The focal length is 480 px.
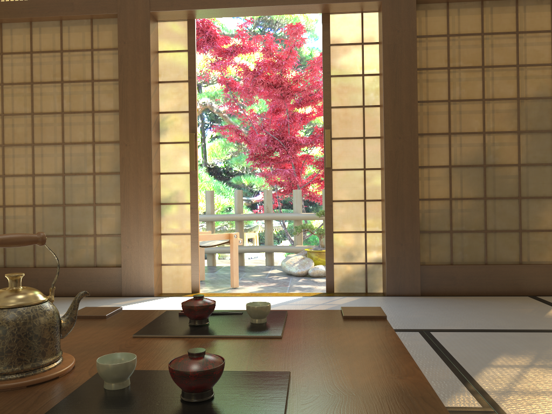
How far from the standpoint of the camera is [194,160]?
3861 mm

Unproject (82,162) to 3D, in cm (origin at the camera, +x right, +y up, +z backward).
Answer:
(-156, 36, -387)

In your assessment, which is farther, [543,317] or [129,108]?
[129,108]

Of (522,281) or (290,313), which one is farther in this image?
(522,281)

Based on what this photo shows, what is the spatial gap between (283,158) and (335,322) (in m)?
5.37

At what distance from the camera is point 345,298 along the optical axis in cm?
352

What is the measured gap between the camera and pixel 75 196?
12.7 ft

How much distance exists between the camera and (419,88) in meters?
3.67

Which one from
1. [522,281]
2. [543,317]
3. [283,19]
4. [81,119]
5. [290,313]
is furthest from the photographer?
[283,19]

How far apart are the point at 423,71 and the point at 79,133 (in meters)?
2.77

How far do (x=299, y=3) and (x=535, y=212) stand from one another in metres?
2.39

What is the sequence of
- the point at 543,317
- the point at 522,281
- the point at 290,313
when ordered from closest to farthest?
the point at 290,313 → the point at 543,317 → the point at 522,281

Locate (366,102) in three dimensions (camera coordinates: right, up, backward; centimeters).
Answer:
(72, 83, -381)

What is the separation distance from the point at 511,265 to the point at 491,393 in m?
2.12

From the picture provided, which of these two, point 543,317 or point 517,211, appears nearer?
point 543,317

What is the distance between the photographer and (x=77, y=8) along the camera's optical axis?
3.78 metres

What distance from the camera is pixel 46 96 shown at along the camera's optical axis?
12.8 feet

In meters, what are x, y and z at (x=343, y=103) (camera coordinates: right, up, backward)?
(0.54, 0.83, -3.82)

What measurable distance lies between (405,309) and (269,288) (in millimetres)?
1801

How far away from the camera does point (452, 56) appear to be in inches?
144

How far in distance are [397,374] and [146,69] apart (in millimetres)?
3349

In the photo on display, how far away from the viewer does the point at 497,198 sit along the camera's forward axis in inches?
143

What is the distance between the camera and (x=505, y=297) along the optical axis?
347 cm
